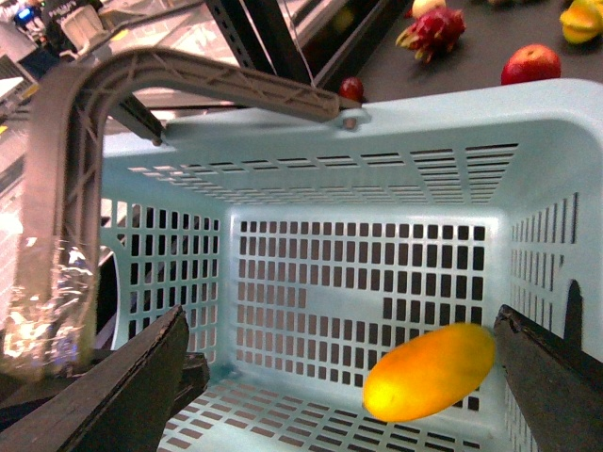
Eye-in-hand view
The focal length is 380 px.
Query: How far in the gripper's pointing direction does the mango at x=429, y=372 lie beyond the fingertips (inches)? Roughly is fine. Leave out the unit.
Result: 6
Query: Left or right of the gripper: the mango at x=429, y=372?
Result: right
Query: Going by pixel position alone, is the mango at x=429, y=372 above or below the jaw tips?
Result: below
